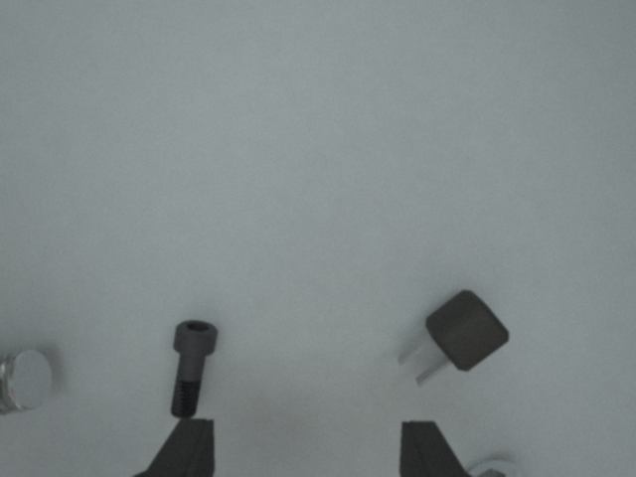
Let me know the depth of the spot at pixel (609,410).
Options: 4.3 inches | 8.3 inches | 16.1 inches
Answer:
8.3 inches
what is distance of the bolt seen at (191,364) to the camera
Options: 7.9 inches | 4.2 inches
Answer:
7.9 inches
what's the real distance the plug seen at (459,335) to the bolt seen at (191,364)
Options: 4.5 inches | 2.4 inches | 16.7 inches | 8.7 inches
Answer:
4.5 inches
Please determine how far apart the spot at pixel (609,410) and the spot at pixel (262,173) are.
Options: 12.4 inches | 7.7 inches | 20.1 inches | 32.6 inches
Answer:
7.7 inches
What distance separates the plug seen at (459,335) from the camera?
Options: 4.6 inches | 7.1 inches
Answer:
7.1 inches
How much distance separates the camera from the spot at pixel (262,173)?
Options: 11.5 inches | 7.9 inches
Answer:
7.9 inches
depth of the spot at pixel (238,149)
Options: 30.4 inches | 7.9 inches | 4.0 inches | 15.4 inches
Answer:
7.9 inches
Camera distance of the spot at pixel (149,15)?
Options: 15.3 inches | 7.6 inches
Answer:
7.6 inches
